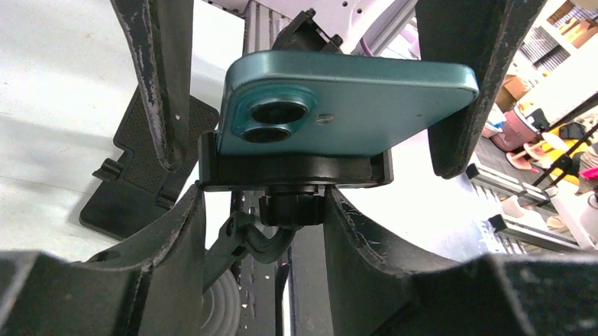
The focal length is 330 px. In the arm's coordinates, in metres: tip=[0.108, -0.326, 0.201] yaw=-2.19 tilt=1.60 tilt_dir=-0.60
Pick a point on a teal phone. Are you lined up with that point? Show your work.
Teal phone: at (348, 103)
Where the gripper would land if lowered vertically: (171, 307)
Error right in the picture ≈ -0.011 m (measured in the arm's xy plane; from this camera angle, the point appears right of the landing spot)
Error up in the picture ≈ -0.018 m (measured in the arm's xy plane; from this camera angle, the point appears above the landing spot)
Picture right, in the arm's axes = (cos(yaw), sin(yaw)) = (cos(-2.19), sin(-2.19)) = (-0.580, -0.814)
Picture up, in the arm's axes = (-sin(yaw), cos(yaw)) = (0.814, -0.580)
Move = error right × picture right + error up × picture up = -0.011 × (-0.580, -0.814) + (-0.018) × (0.814, -0.580) = (-0.008, 0.019) m
New position = tip + move = (0.108, -0.326) + (-0.008, 0.019) = (0.100, -0.307) m
Distance to move = √((-0.008)² + 0.019²) = 0.021 m
Lined up (within 0.02 m)? 0.021 ≥ 0.02, so no
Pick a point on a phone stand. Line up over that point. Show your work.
Phone stand: at (294, 171)
Where the gripper would land if lowered vertically: (171, 307)
Error right in the picture ≈ -0.006 m (measured in the arm's xy plane; from this camera angle, the point appears right of the landing spot)
Error up in the picture ≈ -0.012 m (measured in the arm's xy plane; from this camera angle, the point appears above the landing spot)
Picture right, in the arm's axes = (cos(yaw), sin(yaw)) = (cos(-2.19), sin(-2.19)) = (-0.580, -0.814)
Picture up, in the arm's axes = (-sin(yaw), cos(yaw)) = (0.814, -0.580)
Move = error right × picture right + error up × picture up = -0.006 × (-0.580, -0.814) + (-0.012) × (0.814, -0.580) = (-0.006, 0.012) m
New position = tip + move = (0.108, -0.326) + (-0.006, 0.012) = (0.102, -0.314) m
Distance to move = √((-0.006)² + 0.012²) = 0.013 m
Already lined up (within 0.02 m)? 0.013 < 0.02, so yes
